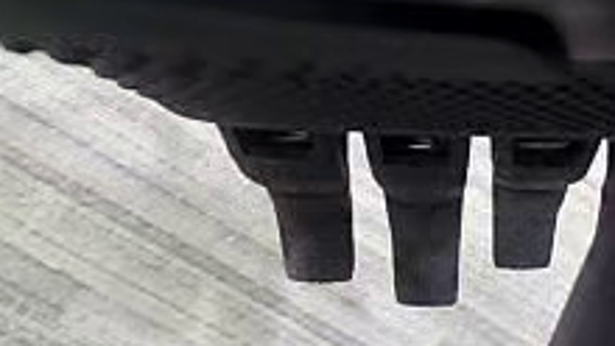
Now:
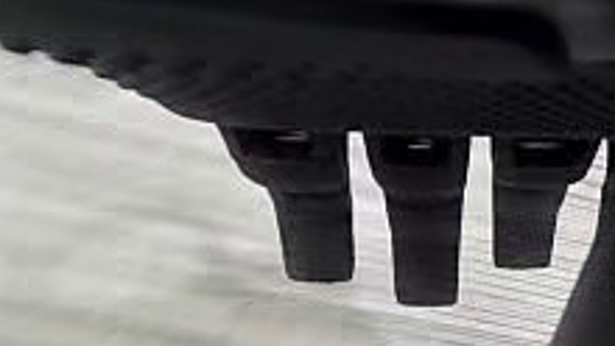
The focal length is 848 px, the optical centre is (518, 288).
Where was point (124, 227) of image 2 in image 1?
hidden
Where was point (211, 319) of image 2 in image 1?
hidden
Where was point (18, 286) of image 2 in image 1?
[152, 159]
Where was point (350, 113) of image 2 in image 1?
on the gripper
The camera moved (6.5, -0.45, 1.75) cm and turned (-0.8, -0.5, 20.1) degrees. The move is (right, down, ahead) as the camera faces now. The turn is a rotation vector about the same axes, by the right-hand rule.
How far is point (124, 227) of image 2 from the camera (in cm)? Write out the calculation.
Match in image 1: hidden, so can't triangulate
Depth by eye ≈ 55.1 cm
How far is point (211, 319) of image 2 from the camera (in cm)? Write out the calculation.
Match in image 1: hidden, so can't triangulate
Depth by eye ≈ 56.2 cm
